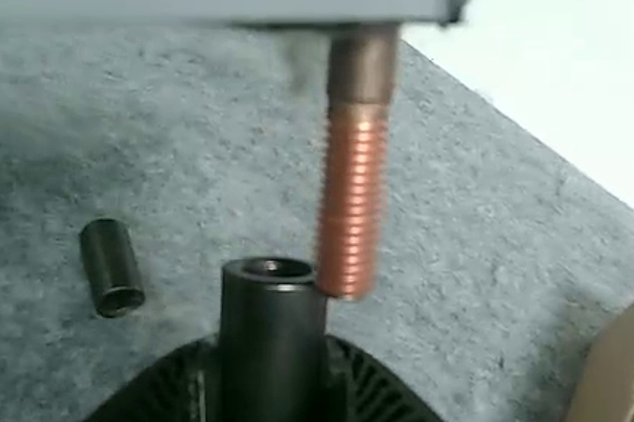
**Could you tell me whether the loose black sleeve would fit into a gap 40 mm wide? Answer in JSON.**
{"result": true}

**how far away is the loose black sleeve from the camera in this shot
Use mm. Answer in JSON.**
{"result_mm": 233}

